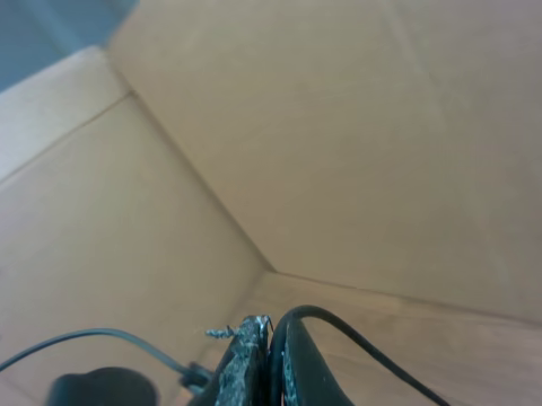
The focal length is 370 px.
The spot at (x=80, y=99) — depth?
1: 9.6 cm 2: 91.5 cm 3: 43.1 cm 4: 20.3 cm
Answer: 2
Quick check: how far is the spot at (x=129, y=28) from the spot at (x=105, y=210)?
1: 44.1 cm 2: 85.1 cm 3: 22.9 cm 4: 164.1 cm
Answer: 1
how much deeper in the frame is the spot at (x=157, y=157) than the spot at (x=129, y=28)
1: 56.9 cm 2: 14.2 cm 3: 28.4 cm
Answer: 3
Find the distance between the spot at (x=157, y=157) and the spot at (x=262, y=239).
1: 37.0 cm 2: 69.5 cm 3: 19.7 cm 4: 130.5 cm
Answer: 1
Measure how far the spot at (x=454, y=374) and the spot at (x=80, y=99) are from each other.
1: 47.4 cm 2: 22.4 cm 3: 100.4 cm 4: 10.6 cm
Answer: 3
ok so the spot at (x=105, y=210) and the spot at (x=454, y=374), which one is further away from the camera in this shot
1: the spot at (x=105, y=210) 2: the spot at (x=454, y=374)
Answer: 1
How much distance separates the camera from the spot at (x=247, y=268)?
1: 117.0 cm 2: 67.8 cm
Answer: 1
